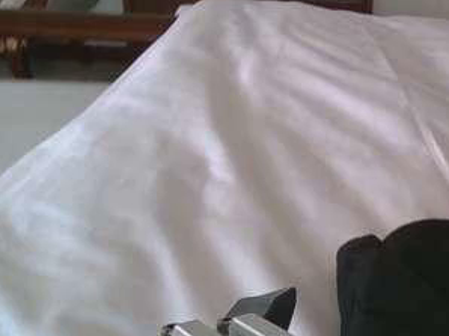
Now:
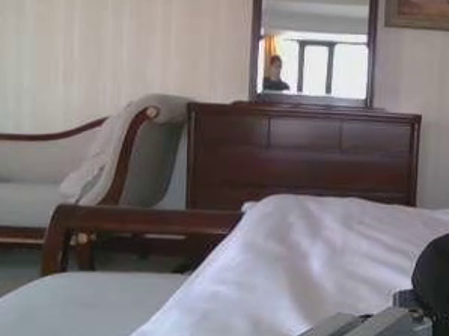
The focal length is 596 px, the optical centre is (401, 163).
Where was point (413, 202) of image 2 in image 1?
[368, 8]
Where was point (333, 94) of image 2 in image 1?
out of view
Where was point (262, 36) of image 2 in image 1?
out of view
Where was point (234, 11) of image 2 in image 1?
out of view
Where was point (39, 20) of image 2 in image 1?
out of view
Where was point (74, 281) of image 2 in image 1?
out of view
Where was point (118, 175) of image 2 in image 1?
out of view
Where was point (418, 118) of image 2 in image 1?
out of view
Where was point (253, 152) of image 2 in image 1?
out of view
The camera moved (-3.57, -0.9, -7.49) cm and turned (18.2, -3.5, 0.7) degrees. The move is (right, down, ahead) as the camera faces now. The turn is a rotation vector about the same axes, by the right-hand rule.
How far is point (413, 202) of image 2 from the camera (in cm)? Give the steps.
Same point in image 1: (368, 8)
Lens distortion: small
Without the rotation = (368, 8) rotated by (-18.2, 3.5, -0.7) degrees = (405, 201)
Disparity in x = 405 - 413 = -8 px, too small to triangulate
Depth by eye ≈ 308.4 cm
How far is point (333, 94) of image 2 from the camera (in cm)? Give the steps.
Same point in image 1: out of view, so can't triangulate
Depth by eye ≈ 343.4 cm
